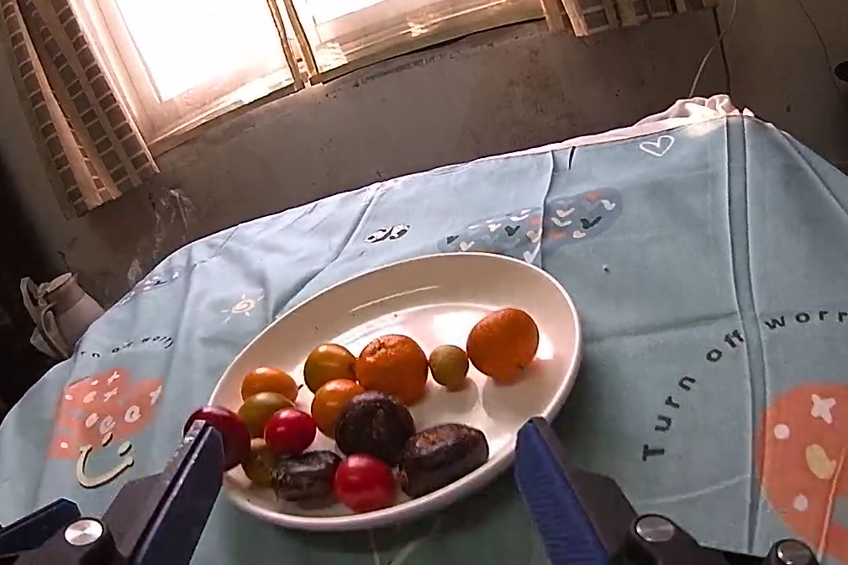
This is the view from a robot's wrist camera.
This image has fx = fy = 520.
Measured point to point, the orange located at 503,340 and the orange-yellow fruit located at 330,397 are 4 inches apart.
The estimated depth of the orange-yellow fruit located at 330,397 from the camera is 12 inches.
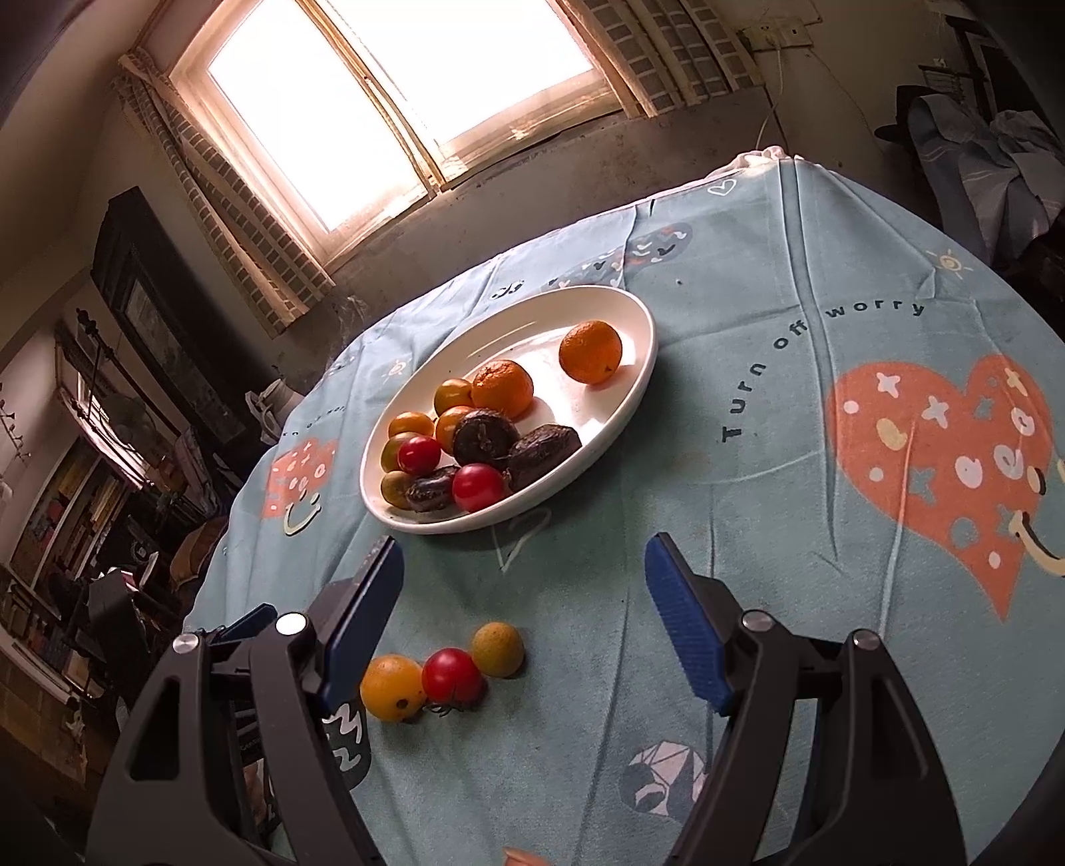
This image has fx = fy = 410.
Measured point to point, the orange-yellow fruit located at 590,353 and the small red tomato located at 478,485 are 4 inches apart.
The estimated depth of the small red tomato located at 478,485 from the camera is 9 inches.
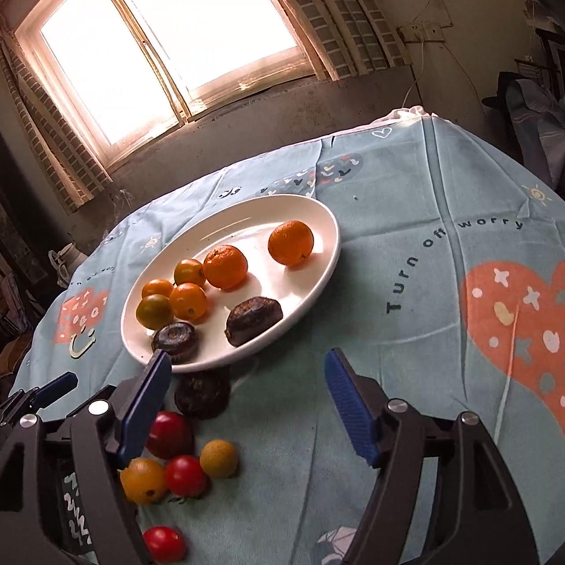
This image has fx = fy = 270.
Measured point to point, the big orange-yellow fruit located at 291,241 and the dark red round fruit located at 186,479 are 8 inches apart.
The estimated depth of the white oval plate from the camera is 14 inches.
